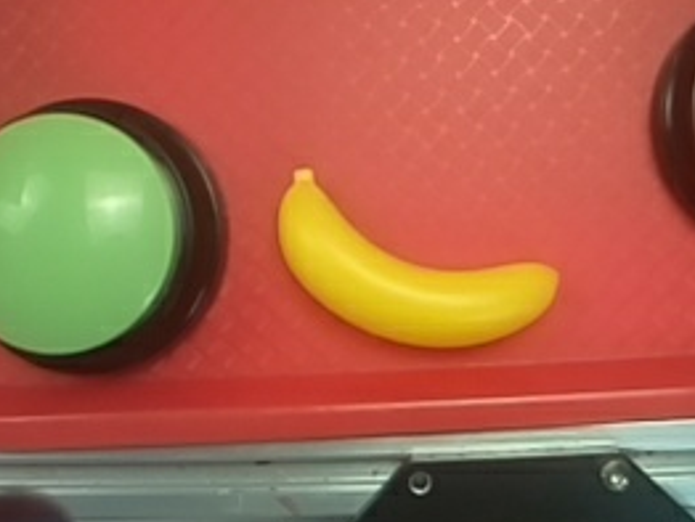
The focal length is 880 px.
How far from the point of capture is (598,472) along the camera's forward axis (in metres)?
0.27

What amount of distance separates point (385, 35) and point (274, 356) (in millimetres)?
114

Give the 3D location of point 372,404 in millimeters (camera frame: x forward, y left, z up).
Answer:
(285, -8, -46)

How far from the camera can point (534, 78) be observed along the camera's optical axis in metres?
0.29

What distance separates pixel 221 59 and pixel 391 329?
107 mm

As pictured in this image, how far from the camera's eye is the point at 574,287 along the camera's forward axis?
28.7cm

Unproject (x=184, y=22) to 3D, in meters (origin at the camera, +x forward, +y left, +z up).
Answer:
(0.299, 0.056, 0.081)

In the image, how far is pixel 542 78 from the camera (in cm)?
28.8

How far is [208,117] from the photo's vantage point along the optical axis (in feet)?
0.98

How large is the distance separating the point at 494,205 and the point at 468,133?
26 millimetres

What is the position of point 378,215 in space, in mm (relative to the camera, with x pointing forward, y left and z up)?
(293, -10, 15)

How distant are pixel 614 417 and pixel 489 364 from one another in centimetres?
4.4

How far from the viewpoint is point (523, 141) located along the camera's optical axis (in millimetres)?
289

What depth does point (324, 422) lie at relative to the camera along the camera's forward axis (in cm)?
28.6

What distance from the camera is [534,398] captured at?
0.28 m

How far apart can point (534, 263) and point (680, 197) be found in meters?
0.05

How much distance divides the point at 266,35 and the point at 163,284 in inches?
3.67

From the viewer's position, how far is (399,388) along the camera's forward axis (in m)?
0.29
